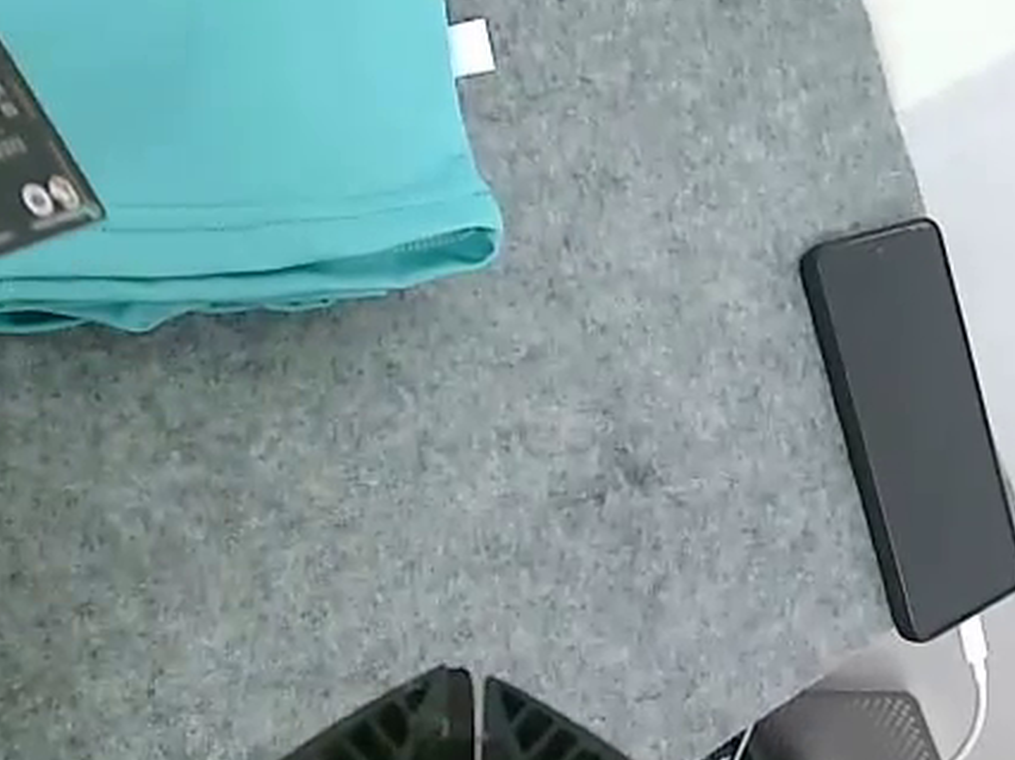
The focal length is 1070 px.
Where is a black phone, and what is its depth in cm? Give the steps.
Location: (916, 427)
Edges: (865, 231), (964, 618)
Size in the image = √((964 - 865)² + (618 - 231)²) = 399 px
Actual size ≈ 16.6 cm
Depth = focal length × actual size / size in the image = 1070 × 16.6 / 399 = 44.5 cm
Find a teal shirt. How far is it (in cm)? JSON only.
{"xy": [198, 122], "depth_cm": 26.3}
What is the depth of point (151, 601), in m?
0.280
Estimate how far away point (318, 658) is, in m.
0.303
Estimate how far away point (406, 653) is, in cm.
31.9
